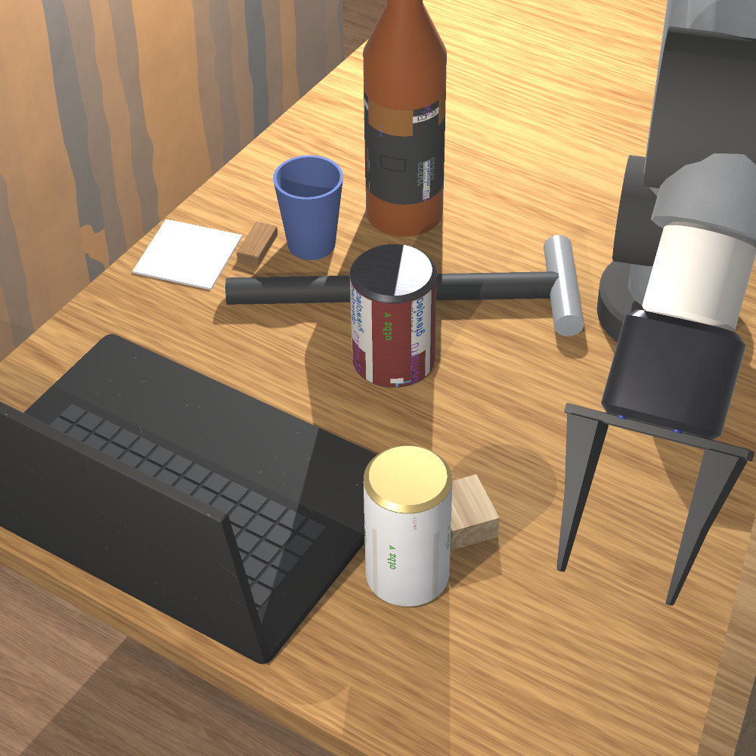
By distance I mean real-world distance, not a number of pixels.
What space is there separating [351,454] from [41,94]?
721 millimetres

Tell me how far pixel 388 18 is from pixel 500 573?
50.1cm

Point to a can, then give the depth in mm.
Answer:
(407,525), 1191 mm

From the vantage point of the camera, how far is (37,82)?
1.837m

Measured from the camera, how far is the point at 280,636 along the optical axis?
4.050 ft

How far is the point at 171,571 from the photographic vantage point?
118.4cm

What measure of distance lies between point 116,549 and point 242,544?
0.120 metres

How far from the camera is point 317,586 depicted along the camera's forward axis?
4.158 feet

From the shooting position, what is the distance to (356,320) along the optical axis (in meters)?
1.396

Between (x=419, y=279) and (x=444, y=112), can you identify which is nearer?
(x=419, y=279)

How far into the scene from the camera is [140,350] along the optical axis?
145.3cm

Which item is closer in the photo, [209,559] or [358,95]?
[209,559]

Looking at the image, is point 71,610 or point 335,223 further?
point 71,610

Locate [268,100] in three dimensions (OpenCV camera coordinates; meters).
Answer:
(-0.155, -0.389, 2.283)

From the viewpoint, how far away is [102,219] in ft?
6.729

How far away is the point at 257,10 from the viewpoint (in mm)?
2168

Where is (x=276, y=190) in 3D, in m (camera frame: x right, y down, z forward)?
(-0.094, -0.174, 1.506)

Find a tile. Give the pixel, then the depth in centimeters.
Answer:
[187,254], 155.8 centimeters

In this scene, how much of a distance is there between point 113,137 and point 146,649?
2.095 ft
